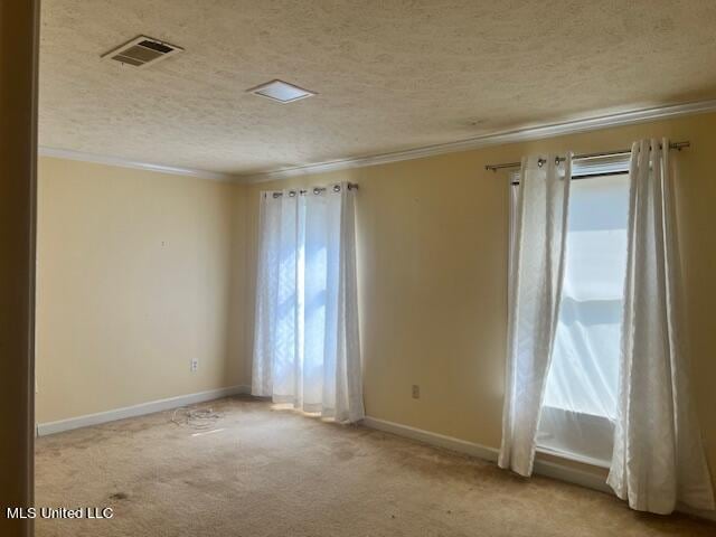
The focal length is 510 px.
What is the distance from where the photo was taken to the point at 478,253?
3873 millimetres

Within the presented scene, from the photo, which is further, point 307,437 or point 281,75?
point 307,437

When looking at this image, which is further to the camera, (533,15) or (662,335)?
(662,335)

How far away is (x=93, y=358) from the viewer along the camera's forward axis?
4551mm

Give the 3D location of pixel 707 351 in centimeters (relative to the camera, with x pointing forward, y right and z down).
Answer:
(293, 201, 48)

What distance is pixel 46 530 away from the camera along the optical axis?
2.72 m

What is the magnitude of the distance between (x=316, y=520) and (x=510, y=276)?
2012 millimetres

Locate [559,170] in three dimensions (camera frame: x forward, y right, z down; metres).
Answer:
(3.40, 1.35, -0.65)

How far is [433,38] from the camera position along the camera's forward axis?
2115mm

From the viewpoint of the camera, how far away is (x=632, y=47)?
220cm

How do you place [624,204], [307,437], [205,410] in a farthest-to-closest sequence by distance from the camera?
[205,410] → [307,437] → [624,204]

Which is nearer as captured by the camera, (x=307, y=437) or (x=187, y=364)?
(x=307, y=437)

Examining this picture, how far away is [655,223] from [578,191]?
1.87ft

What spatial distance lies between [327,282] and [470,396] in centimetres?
166

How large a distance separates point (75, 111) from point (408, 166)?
249 centimetres

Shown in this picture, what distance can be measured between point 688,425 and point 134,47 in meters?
3.46

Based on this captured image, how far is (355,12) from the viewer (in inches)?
74.6

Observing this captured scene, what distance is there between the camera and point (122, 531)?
2.71 metres

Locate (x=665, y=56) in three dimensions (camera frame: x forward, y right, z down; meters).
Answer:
(2.29, 1.38, -0.96)

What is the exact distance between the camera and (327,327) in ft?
15.5

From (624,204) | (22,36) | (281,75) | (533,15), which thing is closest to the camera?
(22,36)

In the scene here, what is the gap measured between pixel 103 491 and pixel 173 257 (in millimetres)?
2484

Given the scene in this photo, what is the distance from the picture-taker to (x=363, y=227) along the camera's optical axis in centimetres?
464
